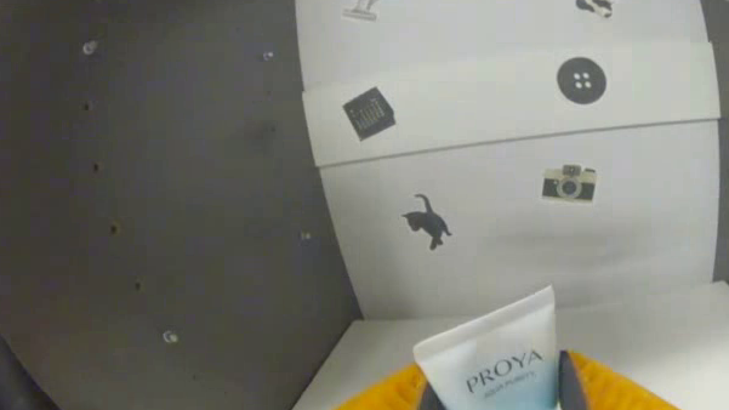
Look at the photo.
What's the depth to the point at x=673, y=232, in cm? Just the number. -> 25.8
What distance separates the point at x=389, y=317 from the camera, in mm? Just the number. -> 377
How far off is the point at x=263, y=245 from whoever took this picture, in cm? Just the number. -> 27.5
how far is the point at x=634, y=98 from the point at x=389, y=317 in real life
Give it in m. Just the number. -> 0.318
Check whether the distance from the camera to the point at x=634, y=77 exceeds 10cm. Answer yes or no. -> Yes.
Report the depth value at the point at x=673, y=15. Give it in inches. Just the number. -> 8.4
